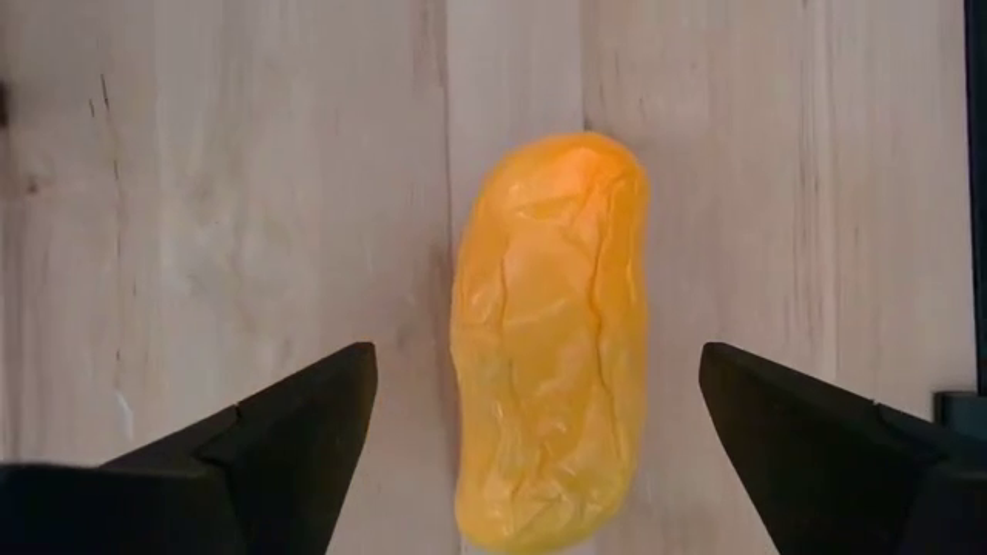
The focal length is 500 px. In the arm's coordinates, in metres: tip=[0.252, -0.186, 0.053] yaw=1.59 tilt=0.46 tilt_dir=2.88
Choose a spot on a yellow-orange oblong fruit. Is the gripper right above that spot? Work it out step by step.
Yellow-orange oblong fruit: at (551, 404)
Going straight down, the gripper lands at: (531, 364)
Offset right in the image ≈ 0.005 m
Offset up in the image ≈ -0.010 m
Image right, in the arm's axes = (cos(yaw), sin(yaw)) = (cos(1.59), sin(1.59)) = (-0.019, 1.000)
Image up, in the arm's axes = (-sin(yaw), cos(yaw)) = (-1.000, -0.019)
Move = offset right × image right + offset up × image up = 0.005 × (-0.019, 1.000) + (-0.010) × (-1.000, -0.019) = (0.010, 0.005) m
Goal = tip + move = (0.252, -0.186) + (0.010, 0.005) = (0.262, -0.181) m
Length of the move = √(0.010² + 0.005²) = 0.011 m
Lined up (within 0.02 m)? 0.011 < 0.02, so yes
